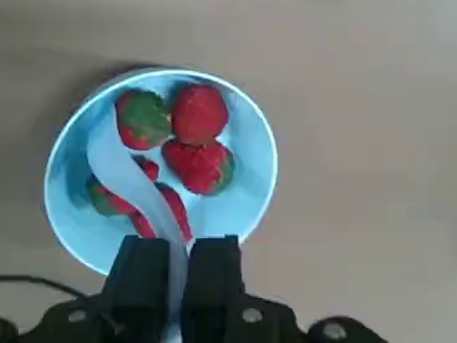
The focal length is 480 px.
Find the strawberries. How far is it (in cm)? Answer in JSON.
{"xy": [197, 115], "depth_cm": 24.9}
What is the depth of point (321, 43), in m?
0.300
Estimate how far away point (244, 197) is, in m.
0.273
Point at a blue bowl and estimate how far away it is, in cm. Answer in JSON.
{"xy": [252, 185], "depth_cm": 27.1}
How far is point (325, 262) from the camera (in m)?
0.363
